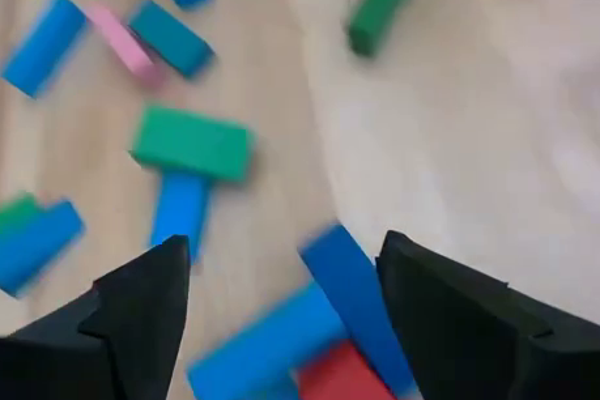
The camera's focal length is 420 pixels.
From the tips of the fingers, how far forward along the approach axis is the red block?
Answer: About 3.0 cm along the axis.
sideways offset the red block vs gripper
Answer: Close to 2.7 cm to the right.
